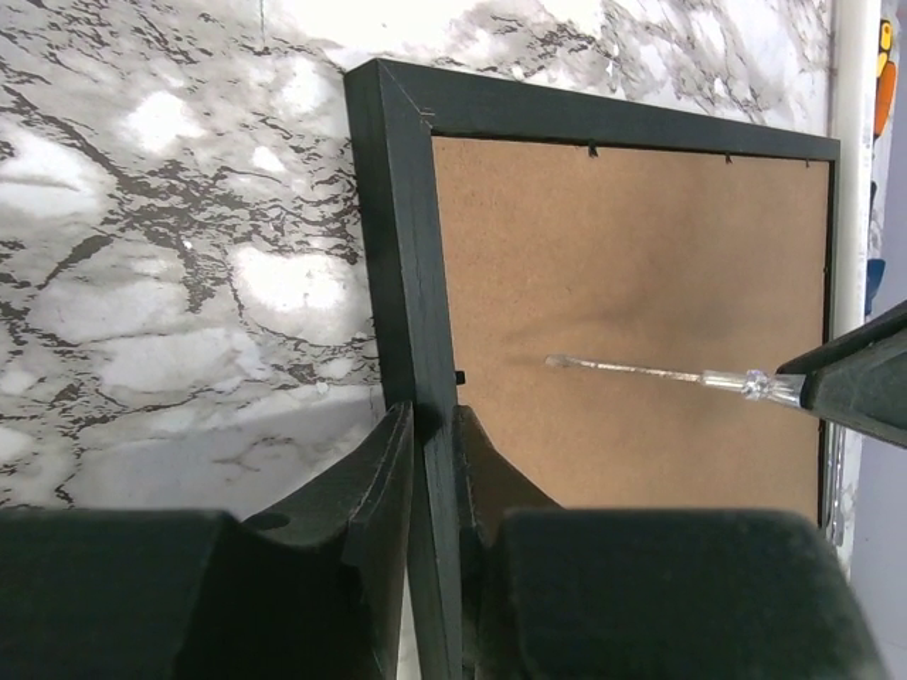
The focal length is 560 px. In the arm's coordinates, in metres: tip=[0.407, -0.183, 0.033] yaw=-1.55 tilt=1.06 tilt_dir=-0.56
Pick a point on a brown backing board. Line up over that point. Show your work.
Brown backing board: pixel (656, 258)
Going straight down, the gripper lands at: (426, 415)
Error right in the picture ~ 0.133 m
Error up in the picture ~ 0.052 m
Picture right, in the arm's axes = (cos(yaw), sin(yaw)) = (cos(-1.55), sin(-1.55)) = (0.021, -1.000)
Picture up, in the arm's axes = (-sin(yaw), cos(yaw)) = (1.000, 0.021)
Move = error right * picture right + error up * picture up = 0.133 * (0.021, -1.000) + 0.052 * (1.000, 0.021) = (0.055, -0.132) m
Target = tip + move = (0.407, -0.183) + (0.055, -0.132) = (0.462, -0.315) m
Length of the move = sqrt(0.055**2 + (-0.132)**2) = 0.143 m
Lined up to begin with (within 0.02 m)? 0.143 >= 0.02, so no
